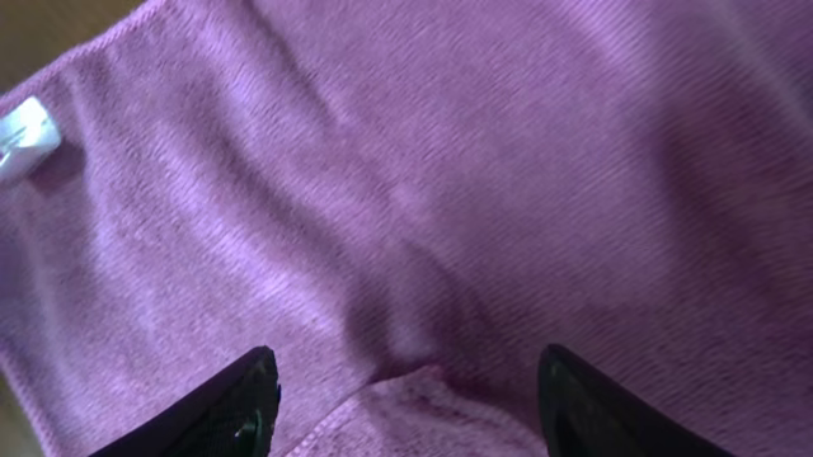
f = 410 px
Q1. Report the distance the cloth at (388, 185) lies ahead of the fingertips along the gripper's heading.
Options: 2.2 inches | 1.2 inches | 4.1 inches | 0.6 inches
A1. 2.2 inches

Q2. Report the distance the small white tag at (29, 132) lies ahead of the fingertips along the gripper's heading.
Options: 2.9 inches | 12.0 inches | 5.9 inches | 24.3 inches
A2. 2.9 inches

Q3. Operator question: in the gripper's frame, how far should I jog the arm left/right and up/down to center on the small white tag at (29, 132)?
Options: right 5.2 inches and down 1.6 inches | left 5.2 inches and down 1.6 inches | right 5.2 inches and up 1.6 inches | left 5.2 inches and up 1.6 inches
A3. left 5.2 inches and up 1.6 inches

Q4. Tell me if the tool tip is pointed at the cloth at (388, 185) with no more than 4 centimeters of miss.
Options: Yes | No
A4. Yes

